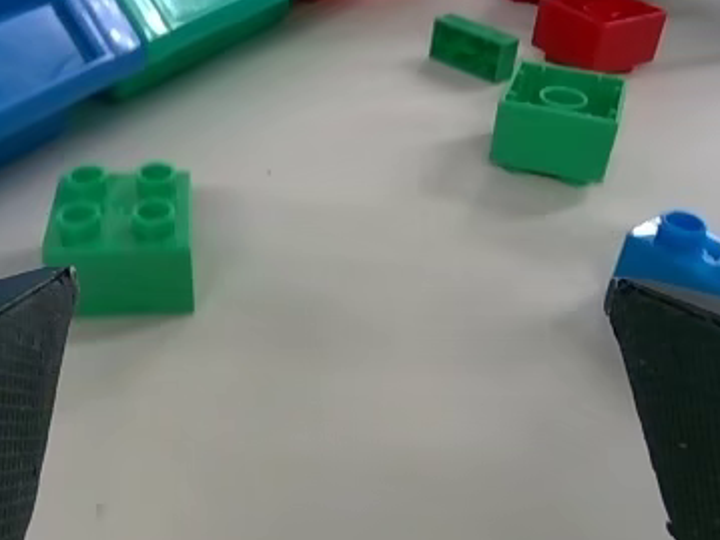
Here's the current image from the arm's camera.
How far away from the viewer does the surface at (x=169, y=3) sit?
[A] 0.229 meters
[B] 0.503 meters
A
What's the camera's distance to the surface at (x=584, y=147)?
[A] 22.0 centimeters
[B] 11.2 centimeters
A
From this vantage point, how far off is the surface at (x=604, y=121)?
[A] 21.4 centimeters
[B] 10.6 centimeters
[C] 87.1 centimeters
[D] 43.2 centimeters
A
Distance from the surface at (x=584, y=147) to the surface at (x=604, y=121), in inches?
0.4 inches.
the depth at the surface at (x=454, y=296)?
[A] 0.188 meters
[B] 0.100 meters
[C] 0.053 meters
A
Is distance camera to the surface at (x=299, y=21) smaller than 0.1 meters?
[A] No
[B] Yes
A
